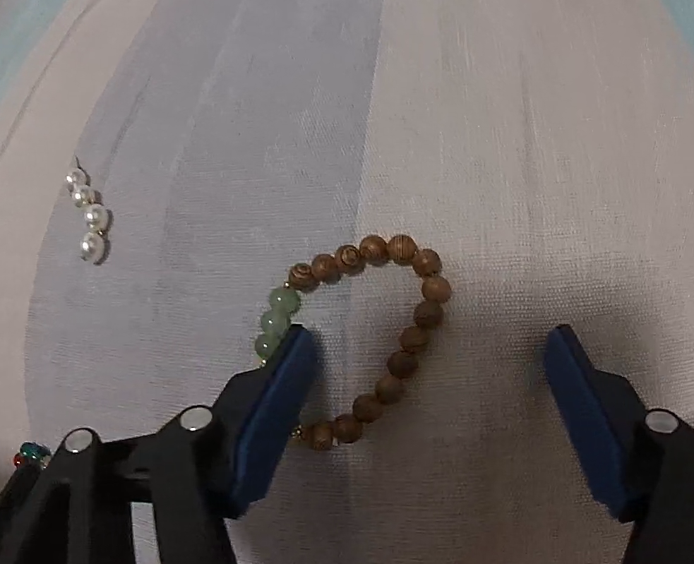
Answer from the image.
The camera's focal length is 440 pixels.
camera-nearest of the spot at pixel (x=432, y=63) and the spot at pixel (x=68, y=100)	The spot at pixel (x=432, y=63).
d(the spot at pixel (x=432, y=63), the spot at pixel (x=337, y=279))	0.091 m.
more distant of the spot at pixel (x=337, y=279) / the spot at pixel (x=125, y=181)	The spot at pixel (x=125, y=181).
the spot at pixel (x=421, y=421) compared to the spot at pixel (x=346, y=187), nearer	The spot at pixel (x=421, y=421).
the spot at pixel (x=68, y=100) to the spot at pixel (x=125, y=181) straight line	0.096 m.
